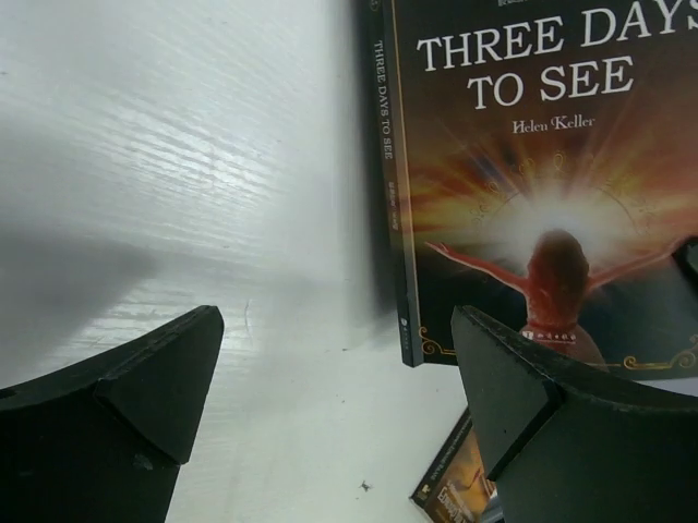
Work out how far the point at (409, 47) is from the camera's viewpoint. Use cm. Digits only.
19.0

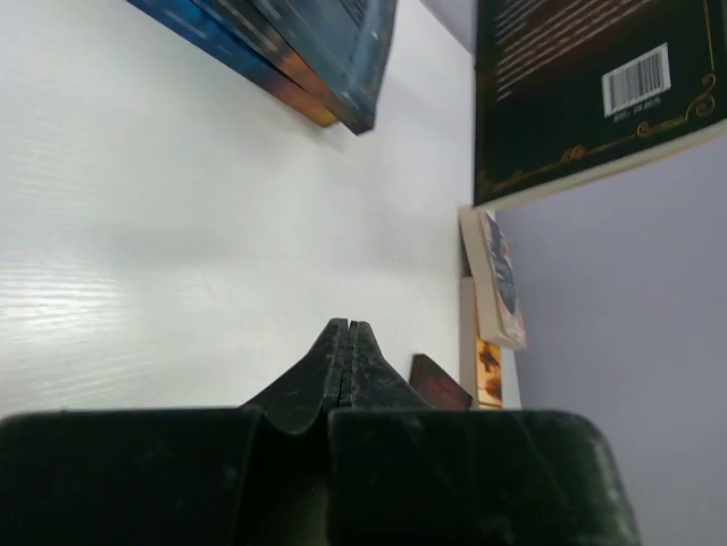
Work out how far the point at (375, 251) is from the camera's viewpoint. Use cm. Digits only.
45.2

